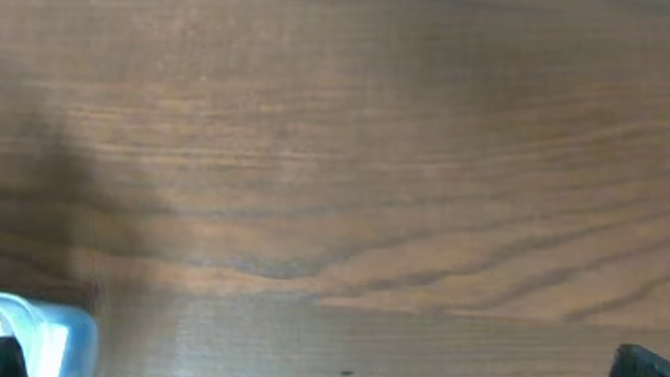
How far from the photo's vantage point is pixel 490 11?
367 mm

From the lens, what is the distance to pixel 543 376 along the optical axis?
0.33 m

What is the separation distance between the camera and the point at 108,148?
356mm

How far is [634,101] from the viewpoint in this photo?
35.4cm

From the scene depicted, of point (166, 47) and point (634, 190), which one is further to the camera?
point (166, 47)

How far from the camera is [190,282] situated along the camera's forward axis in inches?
13.40

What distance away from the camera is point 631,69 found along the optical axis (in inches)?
14.11

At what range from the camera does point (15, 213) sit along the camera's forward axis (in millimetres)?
350

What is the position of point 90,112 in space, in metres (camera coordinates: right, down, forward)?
(-0.153, -0.048, 0.360)

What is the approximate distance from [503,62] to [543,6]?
46 millimetres

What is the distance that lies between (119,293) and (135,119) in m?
0.11

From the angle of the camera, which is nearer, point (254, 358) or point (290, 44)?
point (254, 358)

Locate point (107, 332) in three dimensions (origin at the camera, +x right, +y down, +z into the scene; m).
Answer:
(-0.133, 0.084, 0.336)

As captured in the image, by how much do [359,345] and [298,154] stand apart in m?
0.12

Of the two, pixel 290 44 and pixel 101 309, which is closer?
pixel 101 309

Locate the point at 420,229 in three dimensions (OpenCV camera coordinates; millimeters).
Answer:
(49, 24, 343)

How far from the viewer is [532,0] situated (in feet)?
1.21

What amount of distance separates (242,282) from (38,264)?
124 mm

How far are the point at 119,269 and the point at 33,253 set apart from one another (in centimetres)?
5.5

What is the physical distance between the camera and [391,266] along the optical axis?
1.114 ft

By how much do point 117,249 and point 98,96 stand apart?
0.10 meters
